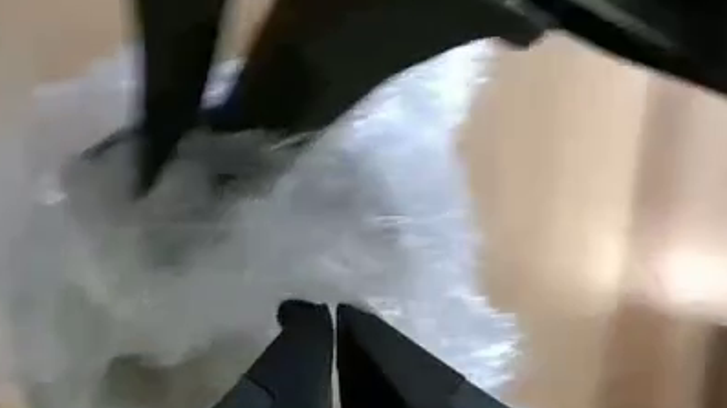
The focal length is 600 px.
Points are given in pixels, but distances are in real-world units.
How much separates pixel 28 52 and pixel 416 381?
16.8 centimetres

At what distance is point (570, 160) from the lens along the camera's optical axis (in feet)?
0.82

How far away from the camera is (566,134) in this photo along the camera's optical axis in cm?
24.9

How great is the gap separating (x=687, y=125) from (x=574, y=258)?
0.08 m

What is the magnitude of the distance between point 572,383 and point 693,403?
0.07 m

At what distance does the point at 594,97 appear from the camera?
0.831 feet

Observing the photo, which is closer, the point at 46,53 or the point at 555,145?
the point at 46,53

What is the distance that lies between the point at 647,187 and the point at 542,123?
0.06m

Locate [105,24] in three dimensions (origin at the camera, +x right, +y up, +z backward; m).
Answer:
(-0.083, 0.058, -0.186)

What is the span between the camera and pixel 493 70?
23.7cm

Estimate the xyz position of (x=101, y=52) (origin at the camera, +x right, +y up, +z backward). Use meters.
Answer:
(-0.085, 0.049, -0.186)

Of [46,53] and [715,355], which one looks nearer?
[46,53]

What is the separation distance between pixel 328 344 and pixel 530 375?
187 millimetres

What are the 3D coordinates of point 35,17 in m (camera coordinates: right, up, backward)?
(-0.103, 0.059, -0.178)

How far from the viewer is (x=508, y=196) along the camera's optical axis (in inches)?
9.50

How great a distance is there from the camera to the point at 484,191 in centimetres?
23.8

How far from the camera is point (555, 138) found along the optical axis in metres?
0.25

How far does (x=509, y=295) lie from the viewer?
0.24 m

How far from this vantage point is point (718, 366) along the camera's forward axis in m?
0.28

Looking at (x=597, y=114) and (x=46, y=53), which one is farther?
(x=597, y=114)

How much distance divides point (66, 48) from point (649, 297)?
25.0cm
